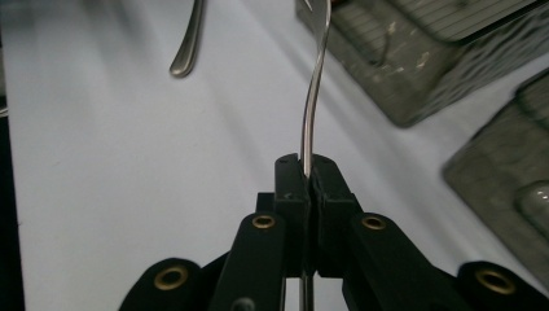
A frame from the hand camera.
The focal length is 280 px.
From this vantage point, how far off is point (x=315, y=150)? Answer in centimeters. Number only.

19.4

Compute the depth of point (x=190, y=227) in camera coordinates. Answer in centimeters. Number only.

17.9

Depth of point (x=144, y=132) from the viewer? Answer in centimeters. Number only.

21.7

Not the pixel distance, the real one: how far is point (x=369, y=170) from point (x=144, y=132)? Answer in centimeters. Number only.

16.8

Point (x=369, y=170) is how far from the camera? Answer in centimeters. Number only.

18.4

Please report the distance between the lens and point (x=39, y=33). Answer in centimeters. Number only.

28.5

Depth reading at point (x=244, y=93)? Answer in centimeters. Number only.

22.3

